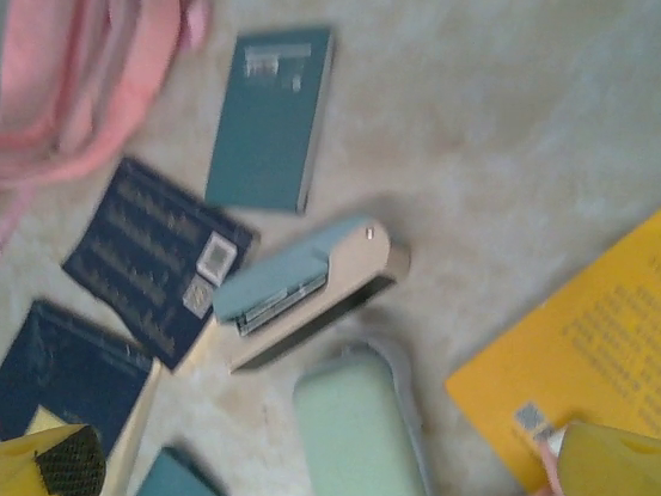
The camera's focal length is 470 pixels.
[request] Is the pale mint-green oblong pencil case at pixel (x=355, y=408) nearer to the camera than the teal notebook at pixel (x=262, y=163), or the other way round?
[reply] pale mint-green oblong pencil case
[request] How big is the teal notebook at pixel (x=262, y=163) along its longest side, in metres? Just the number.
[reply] 0.153
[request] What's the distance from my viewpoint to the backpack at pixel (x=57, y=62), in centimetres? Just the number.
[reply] 43.2
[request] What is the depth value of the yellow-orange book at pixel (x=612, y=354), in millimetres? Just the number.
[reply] 256
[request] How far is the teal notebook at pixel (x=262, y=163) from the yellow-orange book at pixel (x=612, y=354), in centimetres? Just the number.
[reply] 27.7
